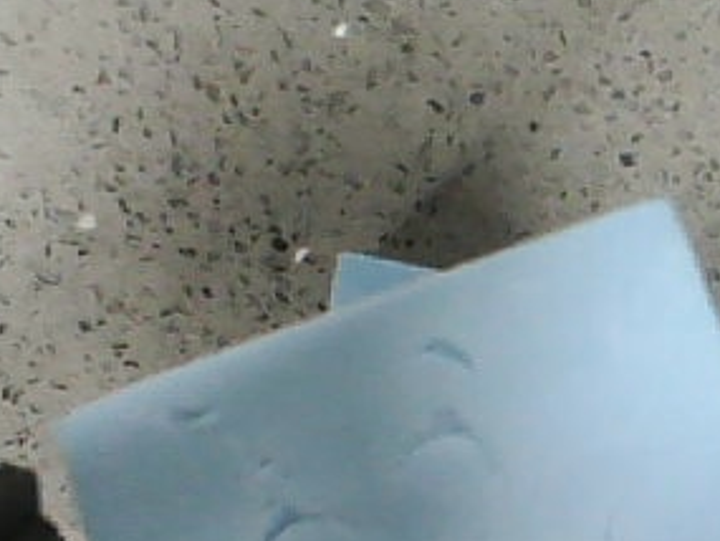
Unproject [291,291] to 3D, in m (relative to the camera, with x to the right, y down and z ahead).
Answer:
(-0.012, 0.004, 0.227)

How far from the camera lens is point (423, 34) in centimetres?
22.7

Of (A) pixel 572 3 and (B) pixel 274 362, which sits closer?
(B) pixel 274 362

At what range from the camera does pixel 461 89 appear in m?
0.226

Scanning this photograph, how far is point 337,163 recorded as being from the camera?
0.745 ft

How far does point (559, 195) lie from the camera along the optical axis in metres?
0.224

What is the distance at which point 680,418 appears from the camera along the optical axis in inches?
4.17

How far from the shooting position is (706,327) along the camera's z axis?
0.106 metres

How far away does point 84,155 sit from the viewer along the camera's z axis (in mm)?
230

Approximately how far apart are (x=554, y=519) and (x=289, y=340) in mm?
28

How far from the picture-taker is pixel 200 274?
228 millimetres

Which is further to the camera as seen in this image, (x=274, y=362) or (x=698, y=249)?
(x=698, y=249)

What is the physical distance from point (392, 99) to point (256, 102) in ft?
0.081

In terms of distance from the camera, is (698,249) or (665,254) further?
(698,249)

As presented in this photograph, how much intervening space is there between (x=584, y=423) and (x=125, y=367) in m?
0.137

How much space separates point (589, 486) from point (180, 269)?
0.441 ft

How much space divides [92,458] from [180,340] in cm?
11.9

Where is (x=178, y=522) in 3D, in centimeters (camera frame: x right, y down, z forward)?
(-1.5, 2.2, 10.9)

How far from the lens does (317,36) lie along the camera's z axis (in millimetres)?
228

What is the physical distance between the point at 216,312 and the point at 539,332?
0.128 metres

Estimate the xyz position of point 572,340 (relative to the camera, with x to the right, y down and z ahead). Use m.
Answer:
(0.019, 0.006, 0.107)
